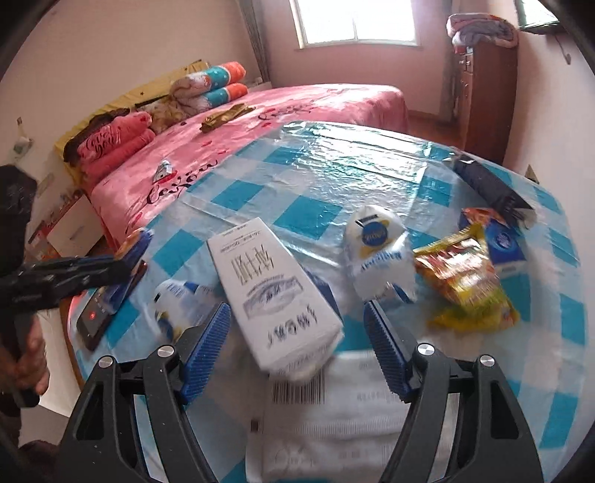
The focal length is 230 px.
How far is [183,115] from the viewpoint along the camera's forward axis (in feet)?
5.263

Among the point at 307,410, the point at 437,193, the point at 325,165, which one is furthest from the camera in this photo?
the point at 325,165

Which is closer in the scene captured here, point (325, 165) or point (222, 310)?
point (222, 310)

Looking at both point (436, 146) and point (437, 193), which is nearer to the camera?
point (437, 193)

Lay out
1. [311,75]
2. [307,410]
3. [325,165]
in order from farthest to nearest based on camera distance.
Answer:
[311,75]
[325,165]
[307,410]

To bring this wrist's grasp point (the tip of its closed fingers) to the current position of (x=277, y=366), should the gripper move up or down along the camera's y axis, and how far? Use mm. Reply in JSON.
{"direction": "down", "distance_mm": 26}

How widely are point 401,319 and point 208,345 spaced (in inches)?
5.32

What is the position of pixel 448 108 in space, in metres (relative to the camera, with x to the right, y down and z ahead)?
(1.525, -1.410, 1.657)

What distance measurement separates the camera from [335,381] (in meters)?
0.115

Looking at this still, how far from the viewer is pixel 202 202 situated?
0.298 meters

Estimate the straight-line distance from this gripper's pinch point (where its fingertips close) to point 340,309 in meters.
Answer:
0.051

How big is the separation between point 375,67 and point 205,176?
8.430 ft

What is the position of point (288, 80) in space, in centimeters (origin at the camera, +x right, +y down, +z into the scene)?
(-14.9, -216.6, 243.6)

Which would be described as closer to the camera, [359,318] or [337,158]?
[359,318]

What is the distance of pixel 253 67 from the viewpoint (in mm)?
2350

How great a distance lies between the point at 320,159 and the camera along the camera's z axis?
32.2cm

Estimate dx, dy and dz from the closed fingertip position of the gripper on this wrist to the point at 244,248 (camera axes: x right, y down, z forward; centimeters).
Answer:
(-4.3, -3.5, 4.4)

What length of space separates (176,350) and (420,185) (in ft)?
0.960

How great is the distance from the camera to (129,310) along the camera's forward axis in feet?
0.633

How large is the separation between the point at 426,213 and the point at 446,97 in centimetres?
241.9

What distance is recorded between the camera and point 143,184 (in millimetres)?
745

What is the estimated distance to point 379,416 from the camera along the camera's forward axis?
0.313ft

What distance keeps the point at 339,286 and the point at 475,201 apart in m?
0.211

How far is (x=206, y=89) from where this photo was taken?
155.2 centimetres

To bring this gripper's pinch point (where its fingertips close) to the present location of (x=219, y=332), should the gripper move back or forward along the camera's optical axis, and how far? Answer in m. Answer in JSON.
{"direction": "back", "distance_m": 0.031}

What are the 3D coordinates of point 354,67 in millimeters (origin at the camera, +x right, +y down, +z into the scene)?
(621, -2018, 1960)

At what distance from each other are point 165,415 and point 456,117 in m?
2.591
